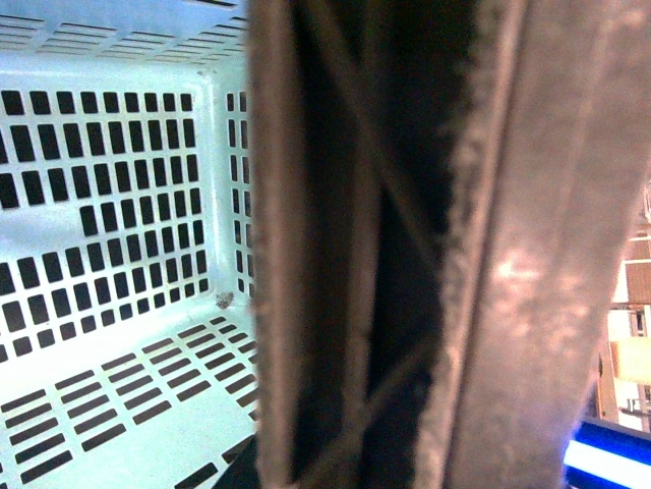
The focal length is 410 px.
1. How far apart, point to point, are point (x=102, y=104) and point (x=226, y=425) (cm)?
21.9
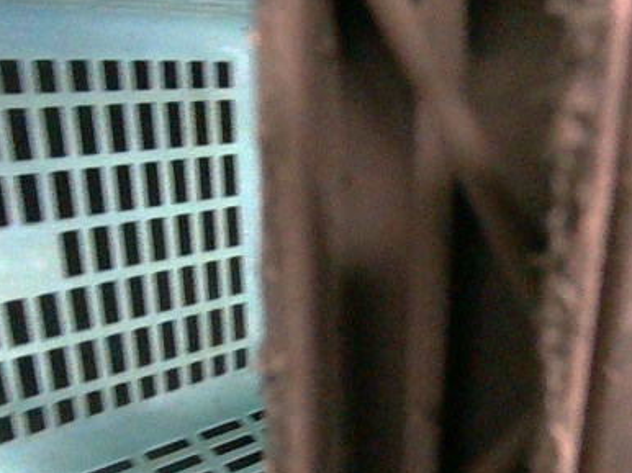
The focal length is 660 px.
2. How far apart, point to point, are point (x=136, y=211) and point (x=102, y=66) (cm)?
6.4
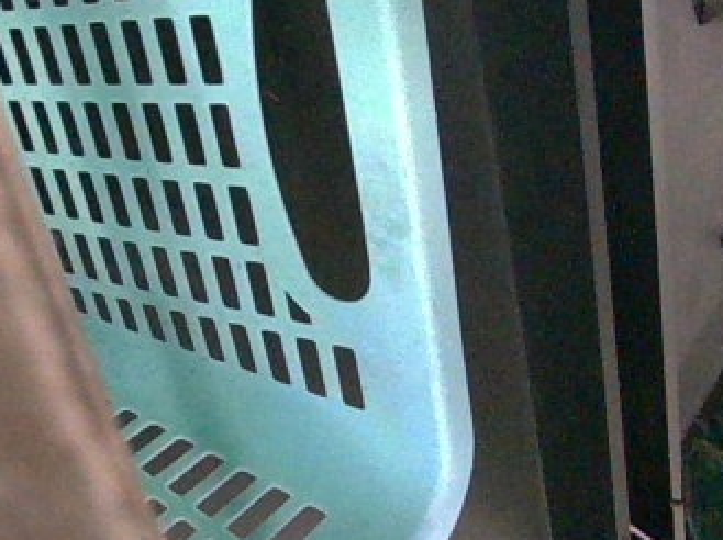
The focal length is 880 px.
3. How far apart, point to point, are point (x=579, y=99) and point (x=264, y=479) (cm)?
37.8
